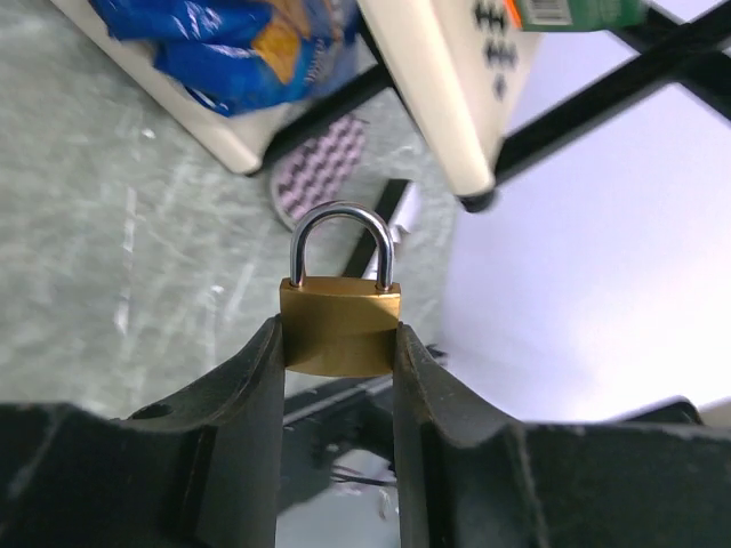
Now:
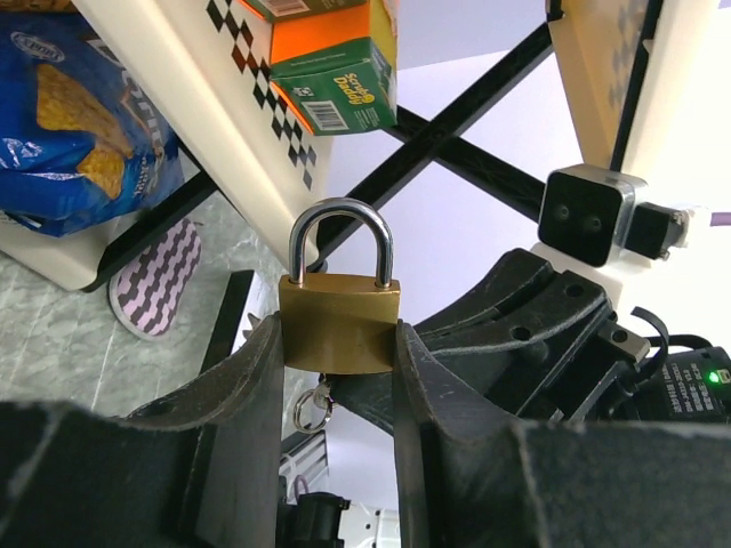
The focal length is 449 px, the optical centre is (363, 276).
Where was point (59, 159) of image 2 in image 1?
[236, 32]
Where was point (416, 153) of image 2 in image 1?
[651, 69]
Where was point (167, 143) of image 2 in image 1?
[348, 25]
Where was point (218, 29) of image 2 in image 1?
out of view
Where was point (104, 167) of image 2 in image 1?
[278, 46]
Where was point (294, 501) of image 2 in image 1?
hidden
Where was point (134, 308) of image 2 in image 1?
[290, 200]
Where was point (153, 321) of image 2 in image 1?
hidden
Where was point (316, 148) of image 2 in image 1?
[521, 48]
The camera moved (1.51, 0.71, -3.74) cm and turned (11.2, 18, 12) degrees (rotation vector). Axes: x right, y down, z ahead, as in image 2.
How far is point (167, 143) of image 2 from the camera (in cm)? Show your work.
Same point in image 1: (348, 25)
Lens distortion: small
Without the rotation = (348, 25) rotated by (-11.2, -18, -12) degrees = (165, 139)
Disparity in y = 139 - 143 = -4 px, too small to triangulate
Estimated depth ≈ 41.8 cm
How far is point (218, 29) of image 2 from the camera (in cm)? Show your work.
Same point in image 1: out of view, so can't triangulate
Estimated depth ≈ 23.2 cm
